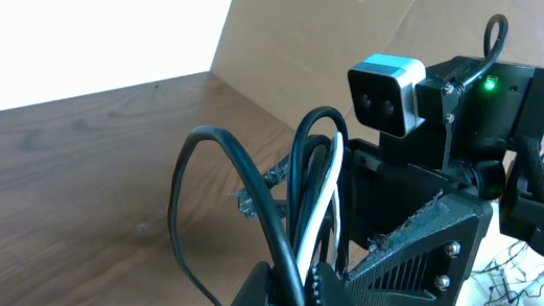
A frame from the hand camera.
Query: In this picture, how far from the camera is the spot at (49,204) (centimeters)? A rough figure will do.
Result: 47
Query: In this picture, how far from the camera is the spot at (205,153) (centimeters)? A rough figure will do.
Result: 70
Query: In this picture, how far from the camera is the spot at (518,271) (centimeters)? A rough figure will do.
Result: 246
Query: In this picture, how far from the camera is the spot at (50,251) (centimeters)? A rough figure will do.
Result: 42
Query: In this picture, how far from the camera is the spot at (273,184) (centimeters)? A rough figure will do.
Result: 23
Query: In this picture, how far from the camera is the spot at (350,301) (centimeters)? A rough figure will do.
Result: 7
